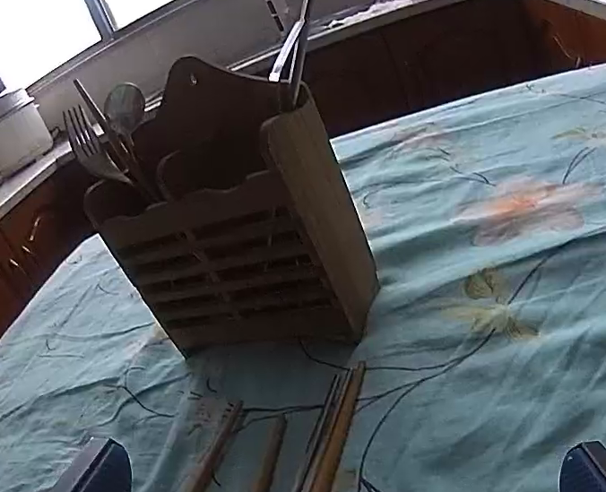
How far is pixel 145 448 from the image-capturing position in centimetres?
30.6

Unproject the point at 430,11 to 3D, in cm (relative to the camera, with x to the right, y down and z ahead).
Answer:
(29.6, -56.7, 121.3)

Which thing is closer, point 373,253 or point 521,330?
point 521,330

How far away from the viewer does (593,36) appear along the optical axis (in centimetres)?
72.2

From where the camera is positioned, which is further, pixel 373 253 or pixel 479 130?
pixel 479 130

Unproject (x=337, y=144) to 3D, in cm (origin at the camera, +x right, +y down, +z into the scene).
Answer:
(3.7, -11.3, 60.6)

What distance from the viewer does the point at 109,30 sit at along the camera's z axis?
6.644 ft

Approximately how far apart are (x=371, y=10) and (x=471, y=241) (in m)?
1.145

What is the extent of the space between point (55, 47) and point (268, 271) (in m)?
2.260

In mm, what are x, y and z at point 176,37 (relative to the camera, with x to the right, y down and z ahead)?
(-481, -786, 1935)

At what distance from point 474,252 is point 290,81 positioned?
154 mm

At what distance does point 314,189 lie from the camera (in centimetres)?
29.4

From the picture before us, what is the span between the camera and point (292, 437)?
26.9cm

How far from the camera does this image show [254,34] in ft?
6.179

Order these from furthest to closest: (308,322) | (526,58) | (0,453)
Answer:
(526,58), (0,453), (308,322)

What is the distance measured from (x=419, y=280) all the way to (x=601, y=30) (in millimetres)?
602

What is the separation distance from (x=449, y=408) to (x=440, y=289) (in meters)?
0.092

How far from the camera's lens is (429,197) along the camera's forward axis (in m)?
0.423

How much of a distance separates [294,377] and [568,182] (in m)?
0.234

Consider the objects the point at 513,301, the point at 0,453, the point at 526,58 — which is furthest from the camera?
the point at 526,58

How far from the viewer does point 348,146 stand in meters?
0.585

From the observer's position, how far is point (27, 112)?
1.819 meters

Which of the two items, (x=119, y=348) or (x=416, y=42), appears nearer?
(x=119, y=348)
